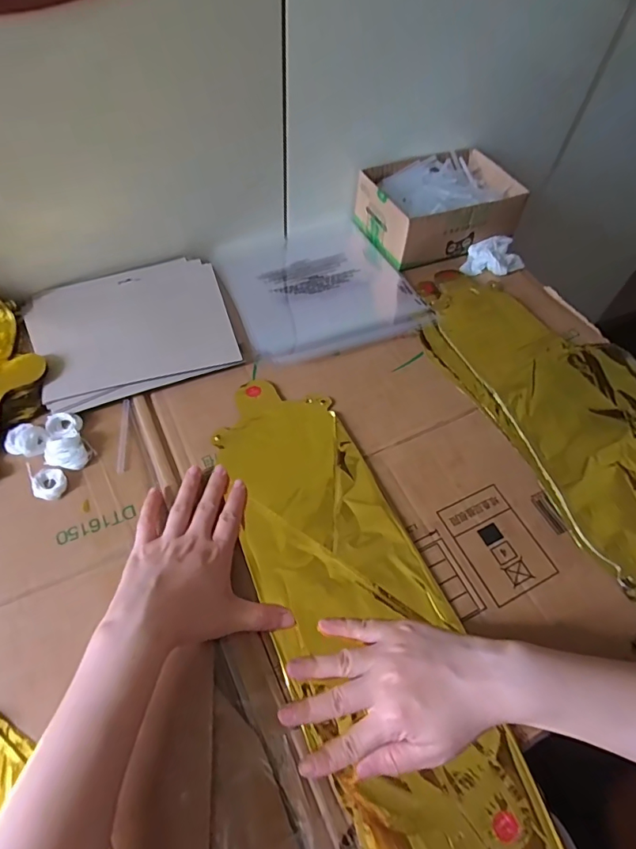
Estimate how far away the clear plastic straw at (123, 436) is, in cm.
43.7
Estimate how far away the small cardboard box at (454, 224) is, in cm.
62.3
